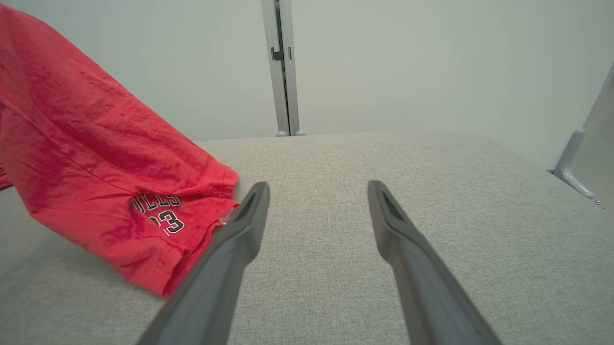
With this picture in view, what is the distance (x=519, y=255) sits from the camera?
0.766 ft

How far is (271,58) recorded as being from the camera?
0.744 m

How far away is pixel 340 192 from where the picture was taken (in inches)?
12.61

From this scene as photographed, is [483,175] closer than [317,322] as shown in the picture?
No

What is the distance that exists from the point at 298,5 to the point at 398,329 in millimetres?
758

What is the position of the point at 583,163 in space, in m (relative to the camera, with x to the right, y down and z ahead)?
(0.972, -0.030, 0.822)

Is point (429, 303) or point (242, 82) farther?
point (242, 82)

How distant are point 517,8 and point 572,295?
789mm

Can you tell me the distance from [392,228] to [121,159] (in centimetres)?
28.4

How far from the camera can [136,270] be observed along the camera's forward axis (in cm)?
21.4

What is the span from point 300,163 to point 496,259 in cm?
26.5

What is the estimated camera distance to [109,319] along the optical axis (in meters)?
0.203

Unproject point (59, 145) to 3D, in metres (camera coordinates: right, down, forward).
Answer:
(-0.229, -0.025, 0.223)

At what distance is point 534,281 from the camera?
0.693ft

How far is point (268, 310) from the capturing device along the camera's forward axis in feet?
0.669

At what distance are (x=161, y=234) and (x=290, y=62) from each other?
646 mm

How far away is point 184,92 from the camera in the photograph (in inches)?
31.45

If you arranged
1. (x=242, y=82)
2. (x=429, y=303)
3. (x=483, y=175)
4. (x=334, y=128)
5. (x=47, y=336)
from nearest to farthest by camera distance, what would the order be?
(x=429, y=303)
(x=47, y=336)
(x=483, y=175)
(x=242, y=82)
(x=334, y=128)

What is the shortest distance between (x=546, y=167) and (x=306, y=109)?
90.8cm

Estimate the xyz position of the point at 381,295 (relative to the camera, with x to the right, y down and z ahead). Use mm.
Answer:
(63, 104, 210)

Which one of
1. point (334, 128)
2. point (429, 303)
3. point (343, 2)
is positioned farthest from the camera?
point (334, 128)

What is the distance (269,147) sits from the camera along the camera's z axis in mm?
451
